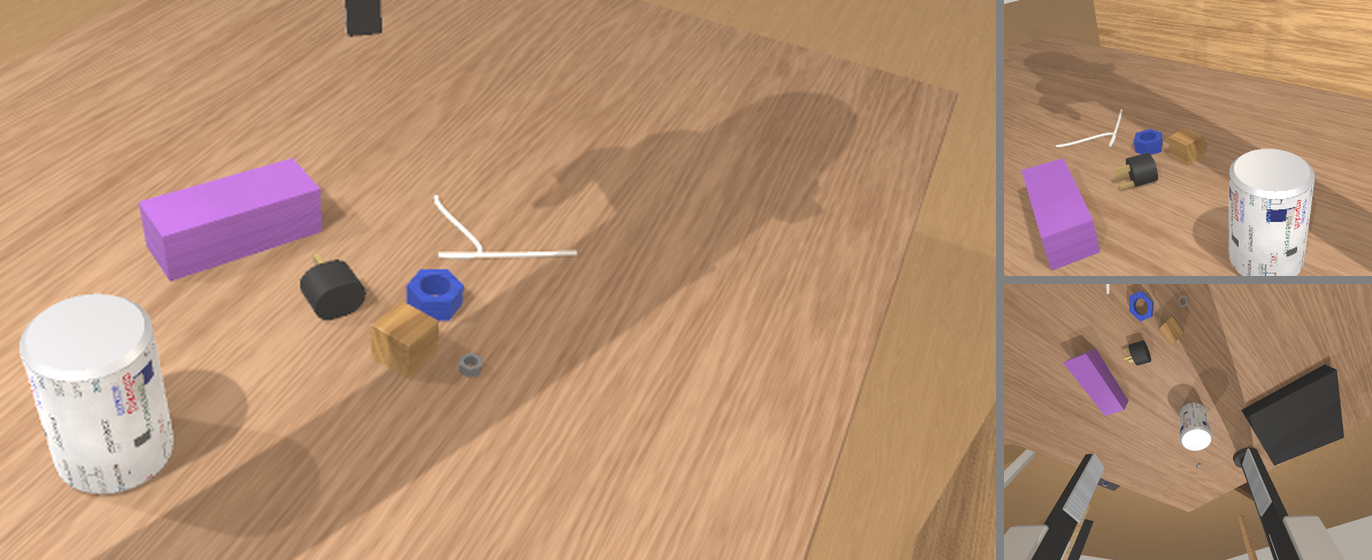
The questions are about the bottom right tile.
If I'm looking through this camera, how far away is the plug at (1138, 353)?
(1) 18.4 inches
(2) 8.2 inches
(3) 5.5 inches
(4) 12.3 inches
4

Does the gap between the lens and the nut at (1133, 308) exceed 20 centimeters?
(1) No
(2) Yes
2

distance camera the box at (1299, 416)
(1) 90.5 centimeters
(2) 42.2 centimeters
2

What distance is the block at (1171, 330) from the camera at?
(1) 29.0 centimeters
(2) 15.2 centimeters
1

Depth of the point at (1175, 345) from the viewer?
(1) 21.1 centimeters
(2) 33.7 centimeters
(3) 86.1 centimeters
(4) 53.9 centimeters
2

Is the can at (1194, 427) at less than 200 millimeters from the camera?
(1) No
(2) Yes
1

